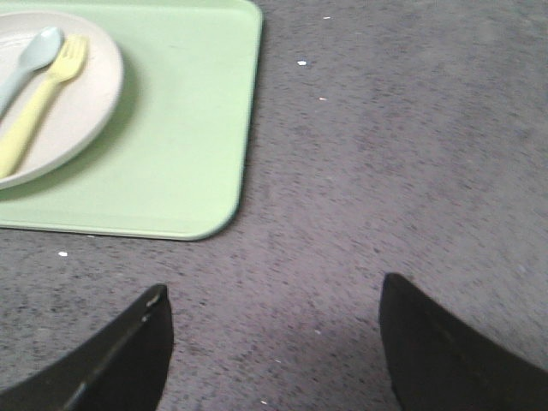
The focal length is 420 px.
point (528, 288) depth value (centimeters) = 27.4
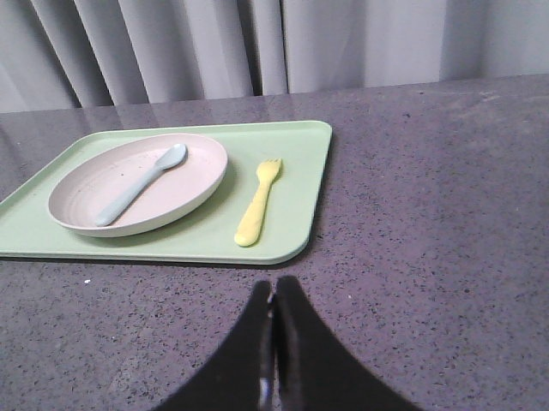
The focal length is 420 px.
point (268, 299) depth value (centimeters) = 10.0
